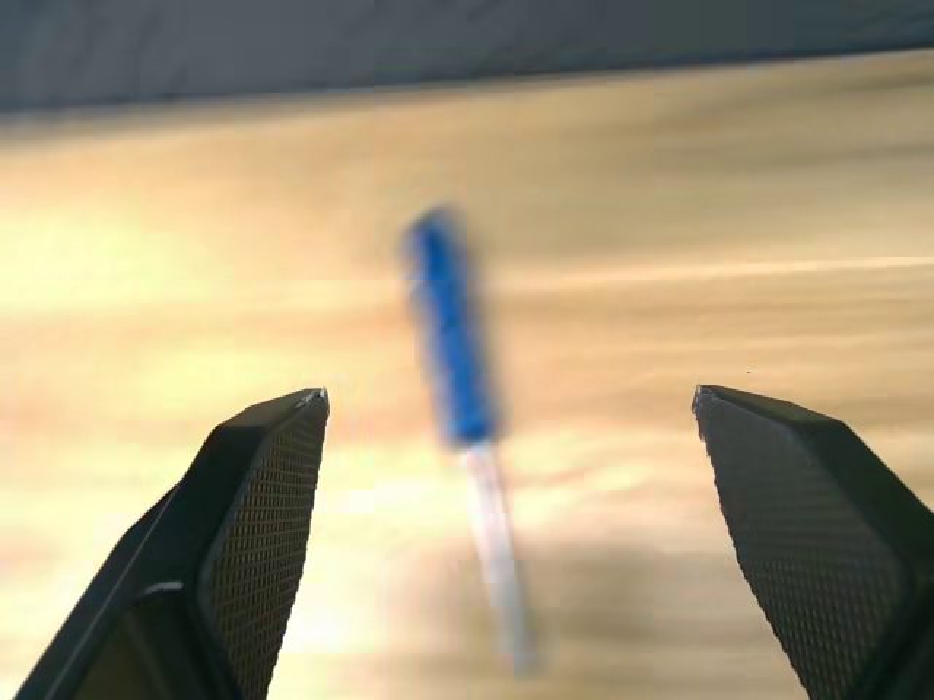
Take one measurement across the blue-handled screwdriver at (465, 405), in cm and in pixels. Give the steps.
True span ≈ 15.7 cm
Opposite edges: (430, 212), (510, 653)
Span in pixels = √((510 - 430)² + (653 - 212)²) = 448 px
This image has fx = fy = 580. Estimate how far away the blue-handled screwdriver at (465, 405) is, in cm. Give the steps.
Distance = focal length · true span / span in pixels = 580 · 15.7 / 448 = 20.3 cm
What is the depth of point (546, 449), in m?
0.182
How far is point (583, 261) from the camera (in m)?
0.211
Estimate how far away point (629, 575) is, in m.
0.162
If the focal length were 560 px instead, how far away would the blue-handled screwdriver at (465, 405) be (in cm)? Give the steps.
Distance = focal length · true span / span in pixels = 560 · 15.7 / 448 = 19.6 cm
